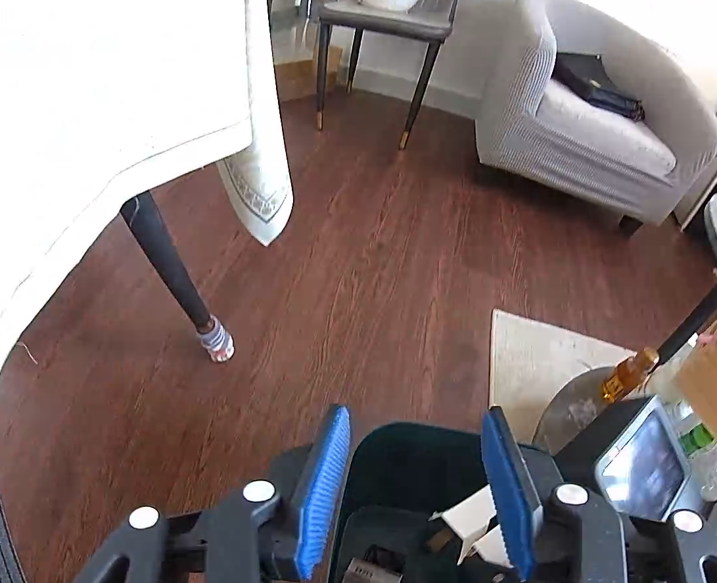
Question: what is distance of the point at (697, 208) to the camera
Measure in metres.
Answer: 1.230 m

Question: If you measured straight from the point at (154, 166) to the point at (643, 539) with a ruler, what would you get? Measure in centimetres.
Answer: 35.3 cm

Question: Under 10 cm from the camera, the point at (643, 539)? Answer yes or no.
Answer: yes

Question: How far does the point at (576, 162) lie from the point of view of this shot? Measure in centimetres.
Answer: 98.4 cm

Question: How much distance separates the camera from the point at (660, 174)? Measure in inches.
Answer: 35.9 in

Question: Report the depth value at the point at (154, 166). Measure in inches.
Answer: 11.2 in

